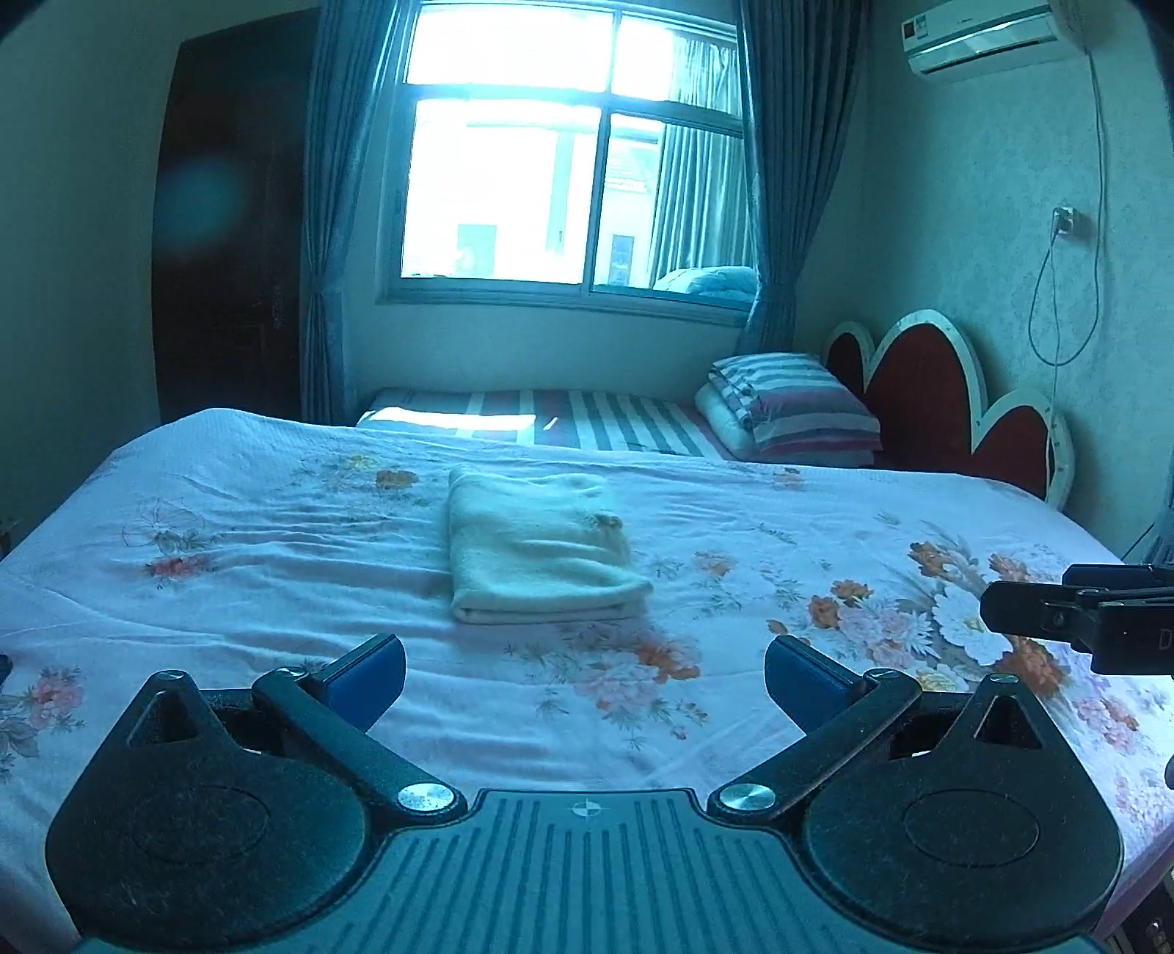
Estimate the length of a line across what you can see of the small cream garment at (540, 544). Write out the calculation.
Real size ~ 19.9 cm
Edges: (447, 546), (626, 543)
Size in pixels = sqrt((626 - 447)**2 + (546 - 543)**2) = 179 px
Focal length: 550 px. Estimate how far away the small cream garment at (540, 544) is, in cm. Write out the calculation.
Distance = focal length * real size / size in pixels = 550 * 19.9 / 179 = 61.1 cm
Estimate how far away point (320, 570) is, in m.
0.523
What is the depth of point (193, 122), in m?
1.511
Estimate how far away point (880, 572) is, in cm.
63.8
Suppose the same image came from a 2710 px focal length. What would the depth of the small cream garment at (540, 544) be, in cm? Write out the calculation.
Distance = focal length * real size / size in pixels = 2710 * 19.9 / 179 = 301.3 cm
